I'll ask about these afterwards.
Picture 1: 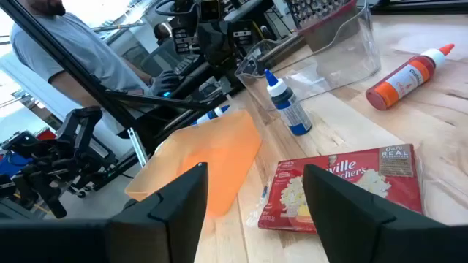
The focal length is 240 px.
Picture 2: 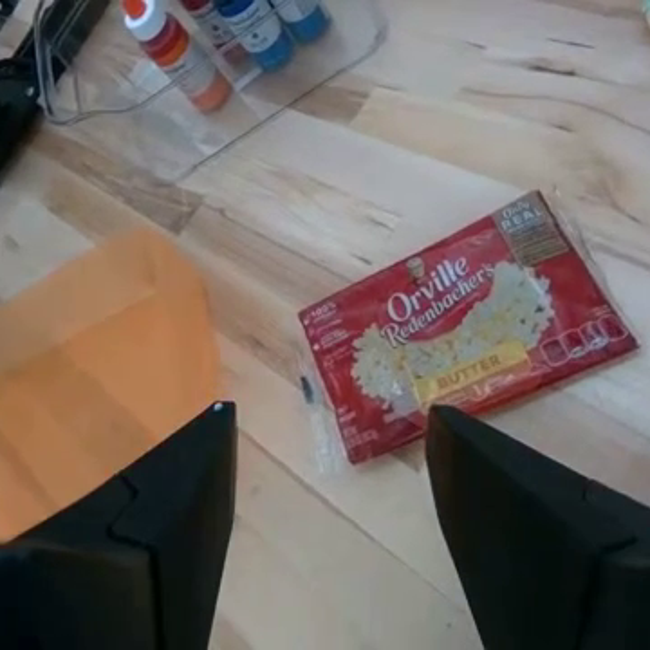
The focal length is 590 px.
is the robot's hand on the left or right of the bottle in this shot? right
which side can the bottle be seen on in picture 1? right
